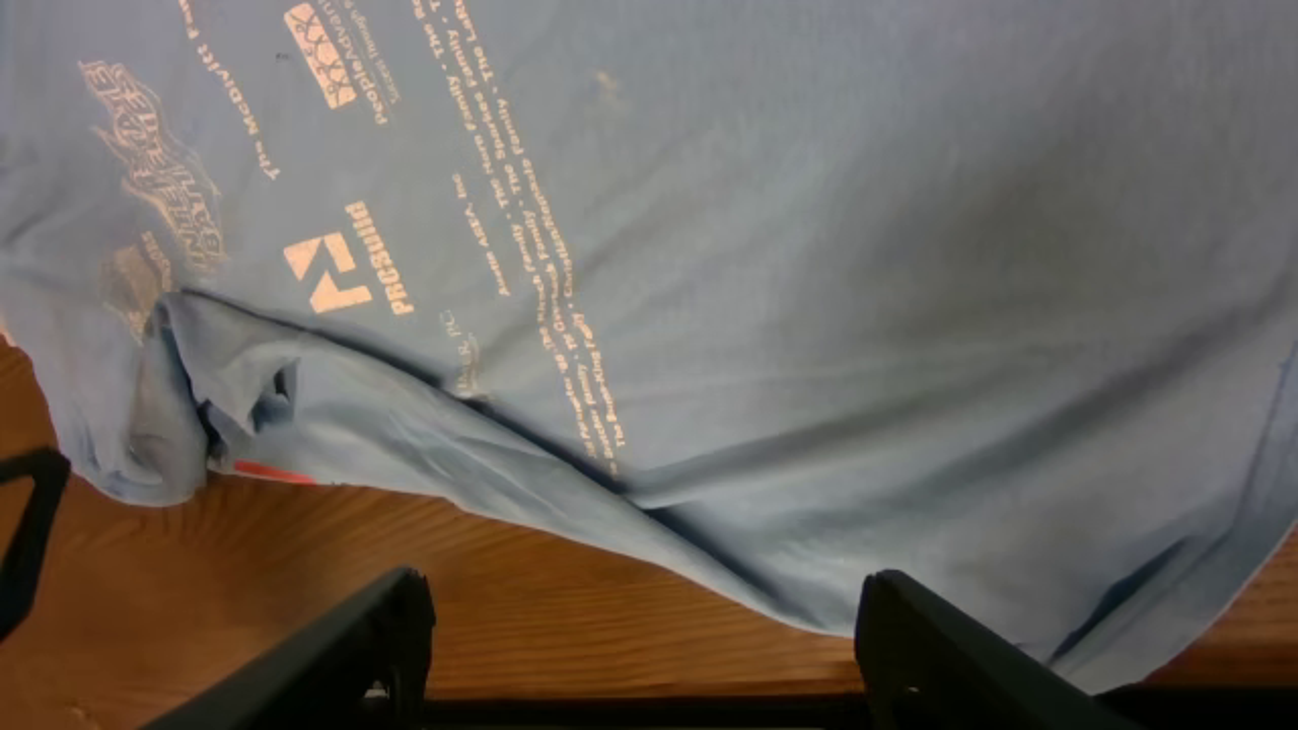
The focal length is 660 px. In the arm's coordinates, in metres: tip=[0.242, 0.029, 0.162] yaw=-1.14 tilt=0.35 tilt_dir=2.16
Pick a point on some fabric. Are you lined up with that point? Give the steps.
Fabric: at (781, 290)
Spot straight below the gripper: (808, 251)
Gap right in the image ≈ -0.008 m
Gap up in the image ≈ -0.017 m
Image right, in the arm's axes = (cos(yaw), sin(yaw)) = (cos(-1.14), sin(-1.14)) = (0.418, -0.909)
Image up, in the arm's axes = (-sin(yaw), cos(yaw)) = (0.909, 0.418)
Move = gap right · image right + gap up · image up = -0.008 · (0.418, -0.909) + (-0.017) · (0.909, 0.418) = (-0.019, 0.000) m
Target = tip + move = (0.242, 0.029) + (-0.019, 0.000) = (0.223, 0.029) m
Distance to move = √((-0.019)² + 0.000²) = 0.019 m
Lined up (within 0.02 m)? 0.019 < 0.02, so yes
